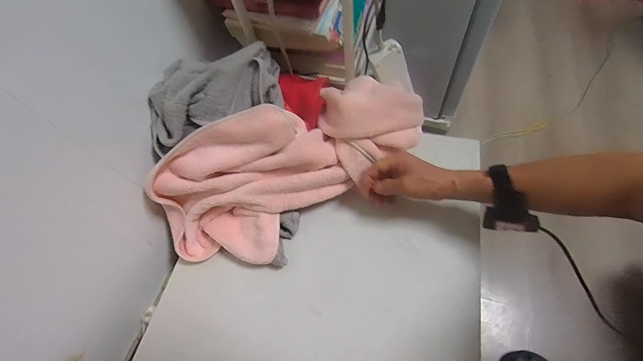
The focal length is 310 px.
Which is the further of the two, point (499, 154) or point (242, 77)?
point (499, 154)

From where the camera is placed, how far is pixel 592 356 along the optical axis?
0.775m

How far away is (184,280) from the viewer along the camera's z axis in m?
0.525

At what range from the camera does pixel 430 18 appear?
109.5 centimetres

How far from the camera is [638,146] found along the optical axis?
1159 mm

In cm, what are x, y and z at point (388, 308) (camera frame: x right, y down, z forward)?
(10.8, 20.4, 49.1)

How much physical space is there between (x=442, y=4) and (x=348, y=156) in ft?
2.746

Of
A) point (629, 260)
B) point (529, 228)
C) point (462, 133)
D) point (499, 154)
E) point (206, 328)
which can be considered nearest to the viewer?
point (529, 228)

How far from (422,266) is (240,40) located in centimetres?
51.4

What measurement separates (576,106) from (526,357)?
1.031 meters

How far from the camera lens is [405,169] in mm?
453

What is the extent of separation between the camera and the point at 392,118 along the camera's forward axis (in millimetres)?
477

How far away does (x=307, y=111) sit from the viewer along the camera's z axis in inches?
20.30

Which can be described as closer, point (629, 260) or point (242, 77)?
point (242, 77)

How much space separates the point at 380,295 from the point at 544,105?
1226 mm

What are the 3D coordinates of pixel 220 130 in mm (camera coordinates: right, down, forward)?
(-145, -73, 448)

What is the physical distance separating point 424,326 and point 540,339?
59.4 centimetres

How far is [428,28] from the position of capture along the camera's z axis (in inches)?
45.26

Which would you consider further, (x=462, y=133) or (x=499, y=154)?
(x=462, y=133)

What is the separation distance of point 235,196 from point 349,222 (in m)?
0.195

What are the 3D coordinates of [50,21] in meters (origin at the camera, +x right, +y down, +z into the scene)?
(-0.375, -0.221, 0.433)

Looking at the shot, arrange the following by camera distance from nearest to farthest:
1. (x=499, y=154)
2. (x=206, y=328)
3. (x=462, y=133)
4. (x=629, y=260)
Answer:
(x=206, y=328) < (x=629, y=260) < (x=499, y=154) < (x=462, y=133)

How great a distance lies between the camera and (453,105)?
1.099 m
